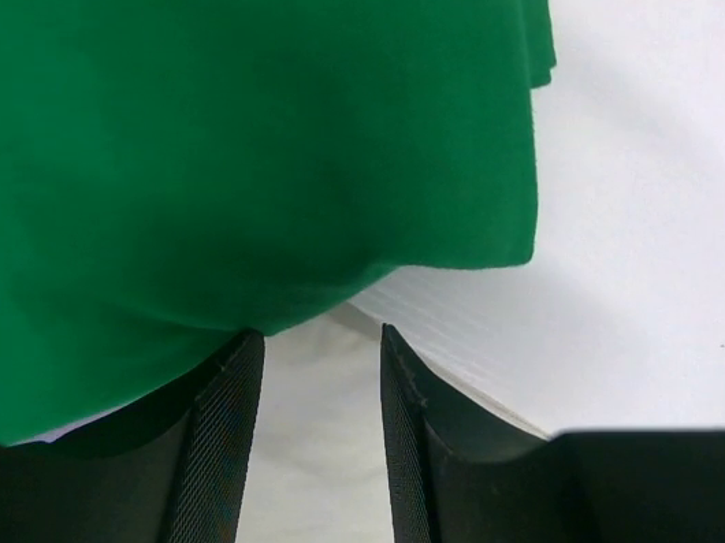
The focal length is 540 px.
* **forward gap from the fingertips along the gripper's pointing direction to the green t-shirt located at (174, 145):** 0.009 m.
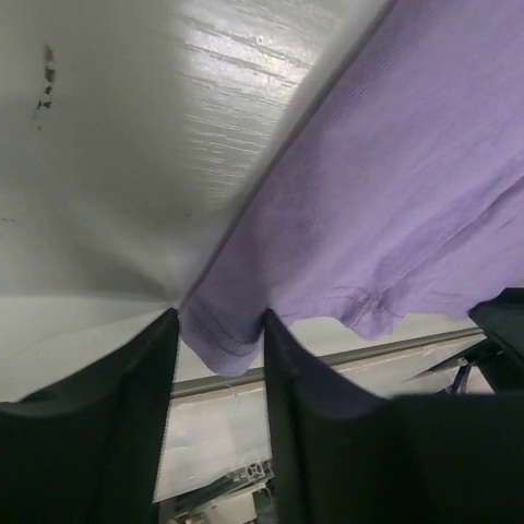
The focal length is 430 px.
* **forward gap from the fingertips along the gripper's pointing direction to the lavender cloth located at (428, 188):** 0.027 m.
